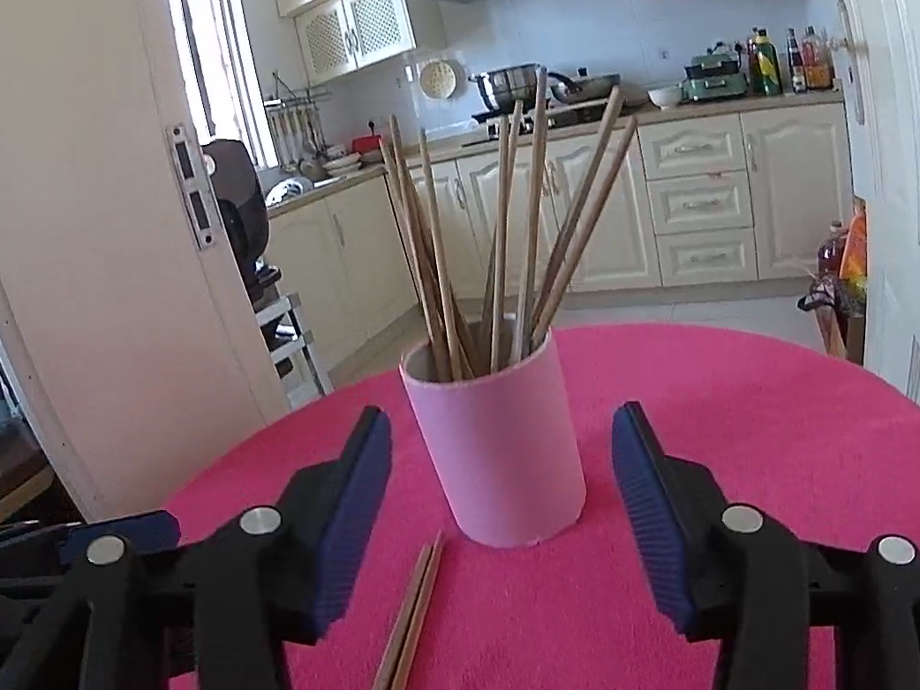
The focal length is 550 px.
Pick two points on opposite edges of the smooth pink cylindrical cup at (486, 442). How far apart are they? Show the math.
True size ≈ 7.2 cm
Edges: (430, 454), (572, 424)
Size in the image = √((572 − 430)² + (454 − 424)²) = 145 px
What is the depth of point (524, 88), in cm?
223.1
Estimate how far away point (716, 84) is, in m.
1.811
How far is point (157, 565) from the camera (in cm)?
6.8
